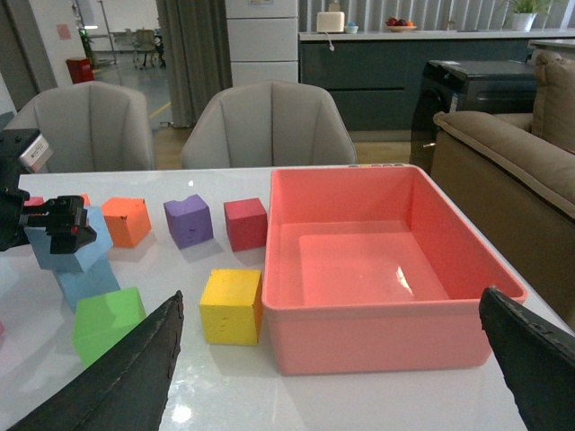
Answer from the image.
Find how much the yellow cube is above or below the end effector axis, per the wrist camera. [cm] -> down 19.8
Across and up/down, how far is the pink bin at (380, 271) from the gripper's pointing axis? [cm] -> right 12.5, down 25.7
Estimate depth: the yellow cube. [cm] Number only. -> 38.1
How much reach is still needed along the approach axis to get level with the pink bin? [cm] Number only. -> 33.8
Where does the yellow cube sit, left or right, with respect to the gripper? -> left
